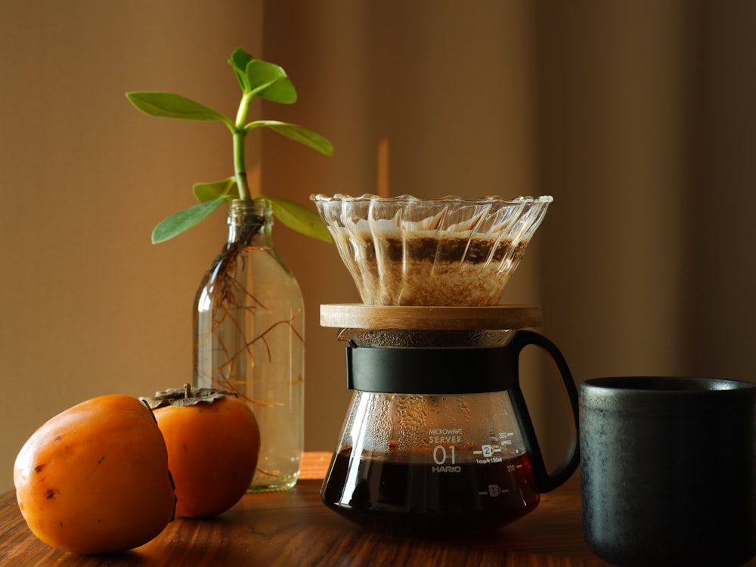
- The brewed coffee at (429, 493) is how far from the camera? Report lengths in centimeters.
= 63.7
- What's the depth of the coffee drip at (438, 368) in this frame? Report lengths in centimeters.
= 64.8
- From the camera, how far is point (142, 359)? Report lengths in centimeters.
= 111.0
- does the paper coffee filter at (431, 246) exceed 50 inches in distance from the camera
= no
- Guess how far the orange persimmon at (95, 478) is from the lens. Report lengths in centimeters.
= 61.3
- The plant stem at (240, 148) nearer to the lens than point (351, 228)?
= no
